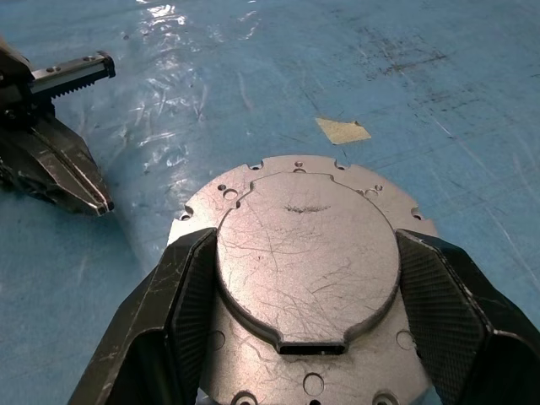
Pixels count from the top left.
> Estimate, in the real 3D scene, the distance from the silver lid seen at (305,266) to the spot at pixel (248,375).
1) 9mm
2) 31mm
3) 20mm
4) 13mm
2
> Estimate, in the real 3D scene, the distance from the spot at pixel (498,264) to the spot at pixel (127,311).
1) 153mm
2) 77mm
1
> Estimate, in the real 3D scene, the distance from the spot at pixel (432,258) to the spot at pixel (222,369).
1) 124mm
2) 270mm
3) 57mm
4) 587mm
3
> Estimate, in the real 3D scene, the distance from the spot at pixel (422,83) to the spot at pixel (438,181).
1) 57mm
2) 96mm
2
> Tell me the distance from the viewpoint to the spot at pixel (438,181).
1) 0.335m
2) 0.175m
2
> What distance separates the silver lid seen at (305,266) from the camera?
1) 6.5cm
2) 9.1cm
2
